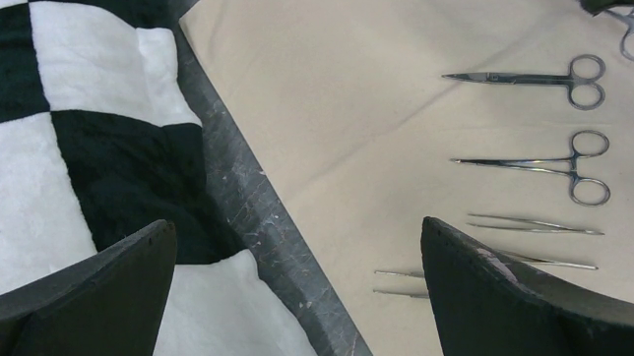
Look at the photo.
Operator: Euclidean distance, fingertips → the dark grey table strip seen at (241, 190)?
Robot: 12 in
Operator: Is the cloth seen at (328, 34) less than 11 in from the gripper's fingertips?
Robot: no
